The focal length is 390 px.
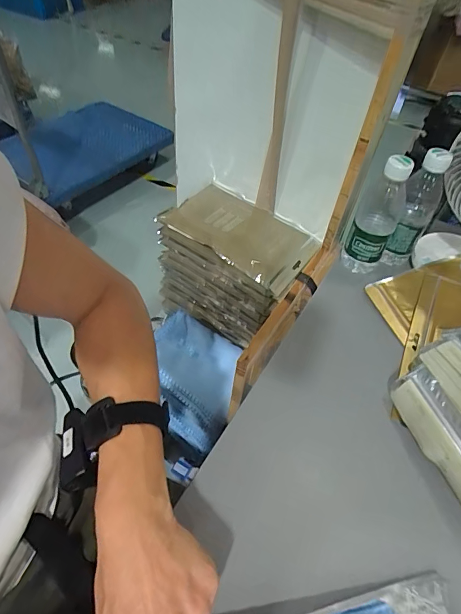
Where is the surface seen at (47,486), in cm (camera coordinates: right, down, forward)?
(-21.0, 20.7, 44.4)

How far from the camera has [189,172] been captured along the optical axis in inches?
28.95

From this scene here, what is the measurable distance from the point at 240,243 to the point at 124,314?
28.0 centimetres

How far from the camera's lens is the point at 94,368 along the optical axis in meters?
0.351

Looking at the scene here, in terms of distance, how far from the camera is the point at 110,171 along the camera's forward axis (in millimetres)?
1948

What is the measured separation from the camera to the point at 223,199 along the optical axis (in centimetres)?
69.7

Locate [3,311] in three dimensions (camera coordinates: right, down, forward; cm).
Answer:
(-17.8, 0.4, 30.2)

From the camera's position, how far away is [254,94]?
1.947 feet

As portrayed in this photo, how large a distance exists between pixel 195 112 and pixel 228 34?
0.137 m

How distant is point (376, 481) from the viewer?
413mm

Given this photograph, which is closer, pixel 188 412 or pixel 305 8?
pixel 305 8

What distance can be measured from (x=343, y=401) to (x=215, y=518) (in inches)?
8.17

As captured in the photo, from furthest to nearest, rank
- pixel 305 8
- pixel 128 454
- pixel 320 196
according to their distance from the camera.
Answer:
pixel 320 196, pixel 305 8, pixel 128 454

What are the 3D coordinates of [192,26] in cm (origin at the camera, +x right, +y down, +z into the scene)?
(-5.8, -42.4, 58.1)

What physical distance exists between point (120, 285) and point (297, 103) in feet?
1.315

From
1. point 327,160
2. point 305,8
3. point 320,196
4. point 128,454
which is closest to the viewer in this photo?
point 128,454

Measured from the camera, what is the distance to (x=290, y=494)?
0.409 meters

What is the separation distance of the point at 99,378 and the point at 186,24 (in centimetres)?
54.6

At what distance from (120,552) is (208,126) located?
633 mm

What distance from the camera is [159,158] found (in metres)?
1.986

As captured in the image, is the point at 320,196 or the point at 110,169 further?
the point at 110,169

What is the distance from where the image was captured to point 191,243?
0.622m

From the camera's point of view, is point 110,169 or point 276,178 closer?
point 276,178
